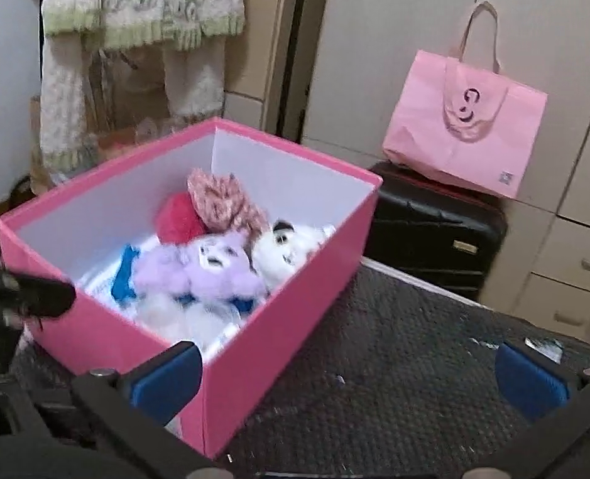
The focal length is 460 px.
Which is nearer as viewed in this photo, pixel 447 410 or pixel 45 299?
pixel 45 299

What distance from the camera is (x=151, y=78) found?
140.7 cm

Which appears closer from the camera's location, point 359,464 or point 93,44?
point 359,464

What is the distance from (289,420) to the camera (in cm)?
33.8

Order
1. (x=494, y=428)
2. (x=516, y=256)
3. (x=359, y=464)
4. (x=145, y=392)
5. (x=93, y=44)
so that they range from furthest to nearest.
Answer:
(x=516, y=256) → (x=93, y=44) → (x=494, y=428) → (x=359, y=464) → (x=145, y=392)

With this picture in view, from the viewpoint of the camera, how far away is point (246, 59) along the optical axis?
1.322 m

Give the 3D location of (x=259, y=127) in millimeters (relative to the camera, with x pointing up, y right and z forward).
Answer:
(345, -112, 1423)

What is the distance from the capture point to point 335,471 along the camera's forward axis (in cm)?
30.3

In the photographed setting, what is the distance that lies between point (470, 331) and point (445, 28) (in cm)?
81.2

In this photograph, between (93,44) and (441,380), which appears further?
(93,44)

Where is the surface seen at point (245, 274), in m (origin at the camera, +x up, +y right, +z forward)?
(-0.028, -0.040, 0.380)

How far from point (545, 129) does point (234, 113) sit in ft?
2.989

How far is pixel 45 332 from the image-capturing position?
1.090 ft

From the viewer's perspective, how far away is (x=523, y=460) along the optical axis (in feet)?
0.186

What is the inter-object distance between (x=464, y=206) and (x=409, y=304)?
1.912 feet

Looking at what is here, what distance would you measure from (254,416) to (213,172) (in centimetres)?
30.7

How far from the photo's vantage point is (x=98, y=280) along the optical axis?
421mm

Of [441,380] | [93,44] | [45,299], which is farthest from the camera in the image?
[93,44]

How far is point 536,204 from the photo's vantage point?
43.03 inches

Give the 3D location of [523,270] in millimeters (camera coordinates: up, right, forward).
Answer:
(-86, 632, 1191)

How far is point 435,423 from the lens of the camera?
0.346 meters

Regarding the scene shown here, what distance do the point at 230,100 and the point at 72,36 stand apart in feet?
1.958

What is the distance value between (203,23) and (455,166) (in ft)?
2.423
